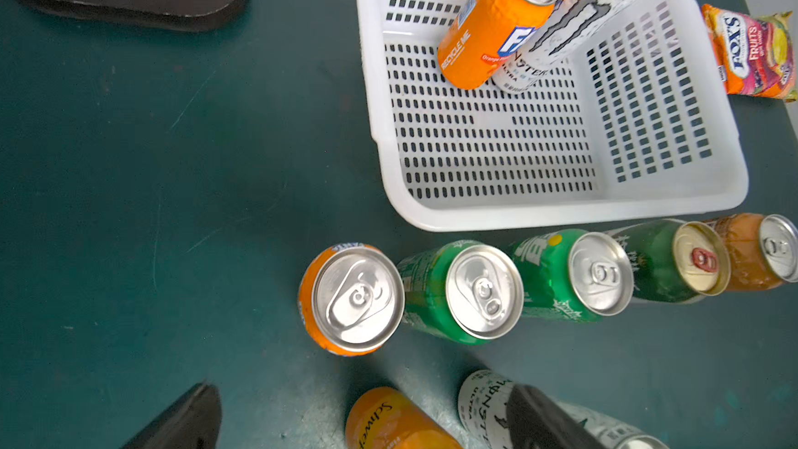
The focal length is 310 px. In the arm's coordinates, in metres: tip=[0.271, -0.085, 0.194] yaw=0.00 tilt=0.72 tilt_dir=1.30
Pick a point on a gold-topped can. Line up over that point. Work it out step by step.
Gold-topped can: pixel (691, 259)
Spot straight below the gripper: (332, 358)
Gap right in the image: about 0.274 m
Gap up in the image: about 0.056 m
Image right, in the arm's axes = (cos(yaw), sin(yaw)) = (cos(0.00), sin(0.00)) = (1.000, 0.000)
Image up, in the arm's axes = (-sin(yaw), cos(yaw)) = (0.000, 1.000)
Move = gap right * image right + gap up * image up = 0.274 * (1.000, 0.000) + 0.056 * (0.000, 1.000) = (0.274, 0.056) m
Target = tip + move = (0.271, -0.085) + (0.274, 0.056) = (0.545, -0.029) m
Distance to move = sqrt(0.274^2 + 0.056^2) = 0.280 m
Already lined up (within 0.02 m)? 0.280 >= 0.02, so no
